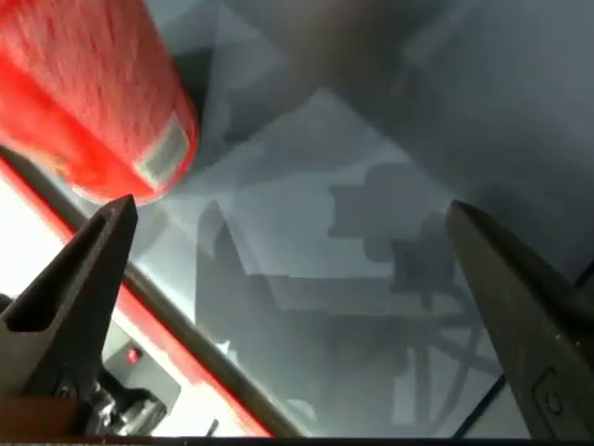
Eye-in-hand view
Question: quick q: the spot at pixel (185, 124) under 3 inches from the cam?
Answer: No.

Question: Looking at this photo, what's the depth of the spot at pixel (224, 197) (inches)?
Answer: Approx. 8 inches.

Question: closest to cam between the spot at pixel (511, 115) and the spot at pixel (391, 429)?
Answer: The spot at pixel (391, 429).

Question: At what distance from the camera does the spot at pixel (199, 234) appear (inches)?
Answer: Approx. 8 inches.

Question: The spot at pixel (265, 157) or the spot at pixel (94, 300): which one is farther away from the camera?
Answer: The spot at pixel (265, 157).

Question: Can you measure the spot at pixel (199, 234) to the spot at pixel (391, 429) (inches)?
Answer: Approx. 5 inches.

